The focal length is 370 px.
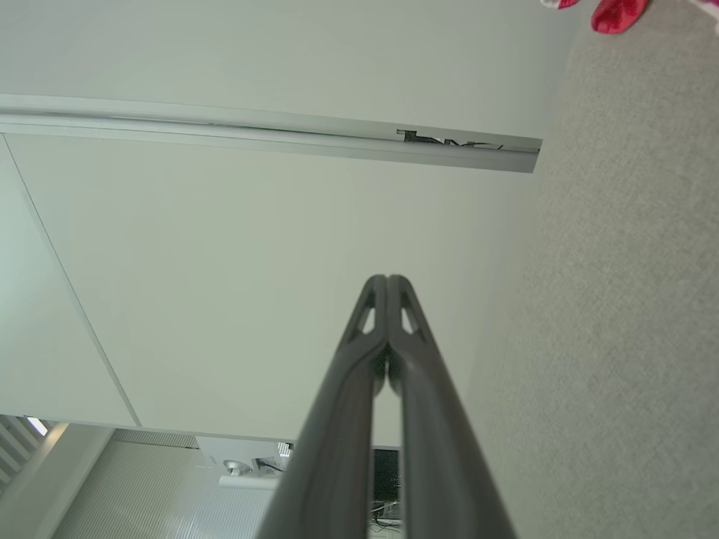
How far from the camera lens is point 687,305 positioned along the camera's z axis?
0.514 feet

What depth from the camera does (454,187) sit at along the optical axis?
694 mm

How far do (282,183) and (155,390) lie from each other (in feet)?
2.754

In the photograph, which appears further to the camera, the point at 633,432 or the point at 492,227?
the point at 492,227

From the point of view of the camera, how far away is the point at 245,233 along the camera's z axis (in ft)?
2.636

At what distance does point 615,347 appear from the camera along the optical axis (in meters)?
0.205

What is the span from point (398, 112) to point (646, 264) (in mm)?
525

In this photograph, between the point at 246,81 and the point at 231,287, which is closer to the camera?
the point at 246,81

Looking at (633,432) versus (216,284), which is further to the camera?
(216,284)

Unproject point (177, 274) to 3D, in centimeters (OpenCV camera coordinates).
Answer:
(-42.1, 1.0, 88.7)

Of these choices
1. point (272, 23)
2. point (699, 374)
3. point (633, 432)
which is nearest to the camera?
point (699, 374)

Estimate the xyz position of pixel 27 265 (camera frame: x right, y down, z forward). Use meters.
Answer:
(-0.788, -0.010, 0.913)

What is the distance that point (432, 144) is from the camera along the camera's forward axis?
0.659m

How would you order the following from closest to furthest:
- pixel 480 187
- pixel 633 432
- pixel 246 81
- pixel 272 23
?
pixel 633 432, pixel 272 23, pixel 246 81, pixel 480 187

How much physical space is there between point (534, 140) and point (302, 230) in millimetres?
485

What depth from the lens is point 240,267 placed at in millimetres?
857

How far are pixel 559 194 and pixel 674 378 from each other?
0.181m

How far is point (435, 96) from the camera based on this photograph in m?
0.603

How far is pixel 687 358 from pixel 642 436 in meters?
0.053

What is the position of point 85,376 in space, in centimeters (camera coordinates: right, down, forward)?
(-81.3, 32.0, 114.5)

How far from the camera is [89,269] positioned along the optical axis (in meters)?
0.900

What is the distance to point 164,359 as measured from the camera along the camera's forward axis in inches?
42.38

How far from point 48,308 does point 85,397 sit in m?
0.384
